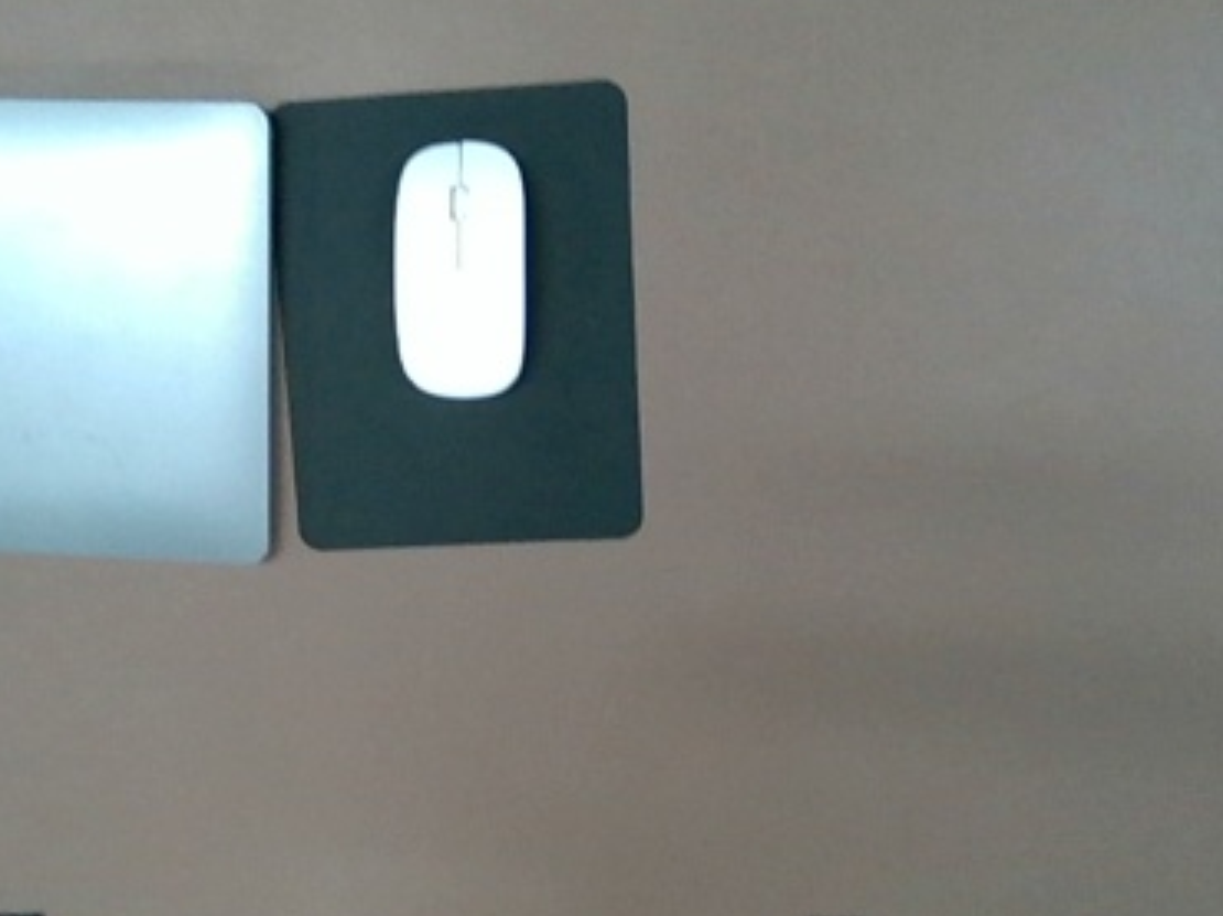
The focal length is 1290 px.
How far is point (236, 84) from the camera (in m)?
0.581
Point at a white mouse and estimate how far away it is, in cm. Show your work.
Pixel: (464, 186)
Edge pixels: (459, 143), (459, 398)
Span in pixels = 398 − 143 = 255 px
Physical span ≈ 11.4 cm
Depth = focal length × physical span ÷ span in pixels = 1290 × 11.4 ÷ 255 = 57.7 cm
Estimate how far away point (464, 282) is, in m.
0.582
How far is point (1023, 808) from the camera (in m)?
0.616
